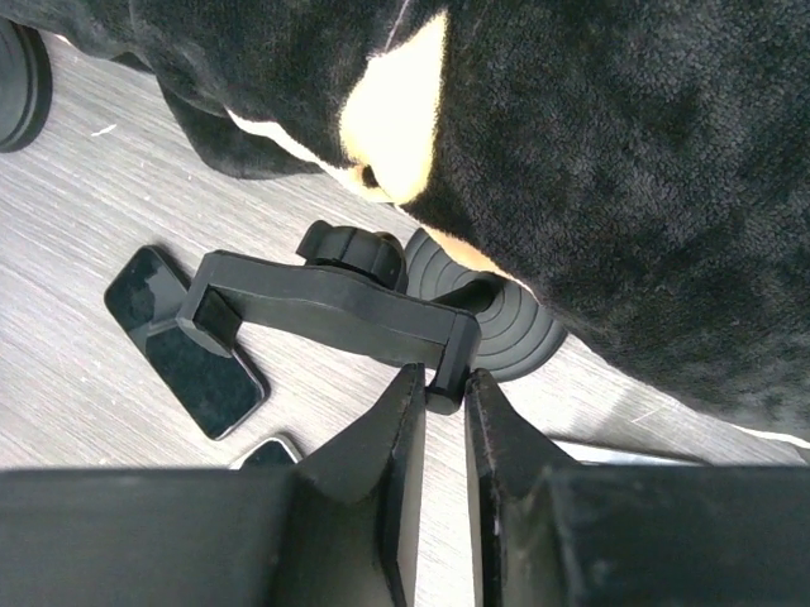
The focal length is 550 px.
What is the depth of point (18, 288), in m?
0.459
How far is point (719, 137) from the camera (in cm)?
12.9
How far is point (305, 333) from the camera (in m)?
0.150
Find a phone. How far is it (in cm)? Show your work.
Pixel: (217, 385)
Endpoints: (124, 266), (243, 418)
Span in pixels = √((243 − 124)² + (418 − 266)²) = 193 px
Actual span ≈ 14.6 cm
Distance = focal length × actual span ÷ span in pixels = 550 × 14.6 ÷ 193 = 41.6 cm
